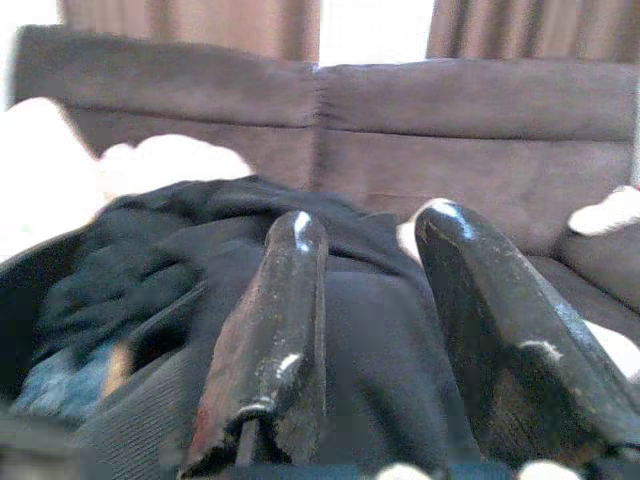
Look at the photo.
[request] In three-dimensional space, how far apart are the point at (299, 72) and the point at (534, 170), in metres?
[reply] 0.649 metres
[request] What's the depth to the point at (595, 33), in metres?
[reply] 0.980 metres
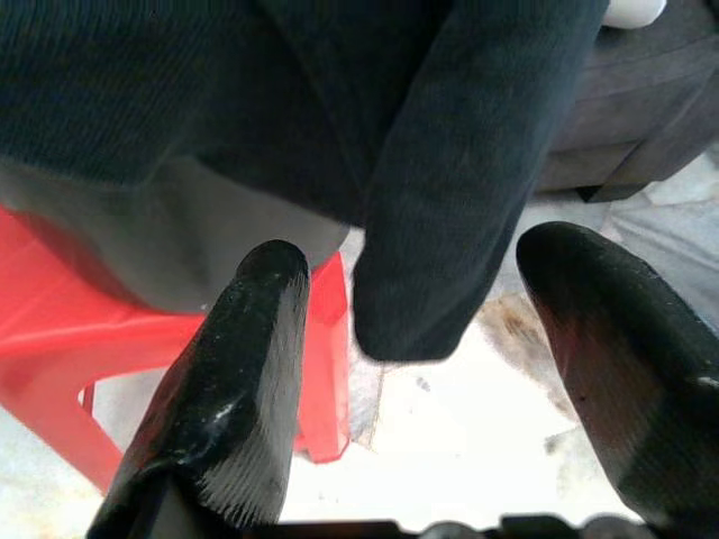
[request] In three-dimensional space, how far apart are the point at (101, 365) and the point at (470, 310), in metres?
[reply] 0.289 metres
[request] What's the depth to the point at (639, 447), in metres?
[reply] 0.064 metres
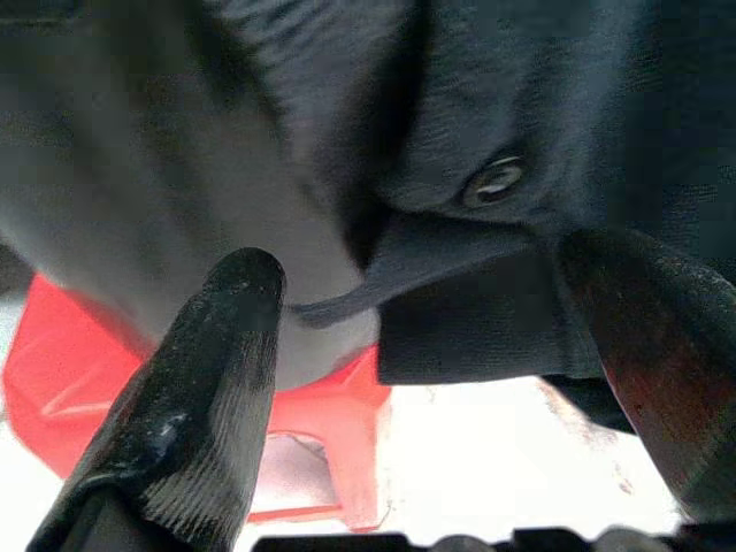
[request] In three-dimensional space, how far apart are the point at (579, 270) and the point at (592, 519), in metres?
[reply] 0.711 metres
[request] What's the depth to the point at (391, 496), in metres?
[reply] 0.647 metres
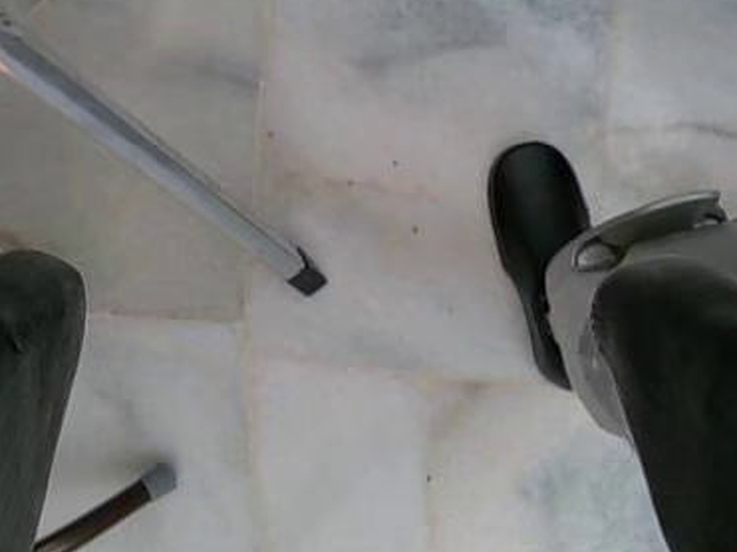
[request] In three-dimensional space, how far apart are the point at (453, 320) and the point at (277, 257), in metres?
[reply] 0.149 metres
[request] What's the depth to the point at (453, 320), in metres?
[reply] 0.640 metres
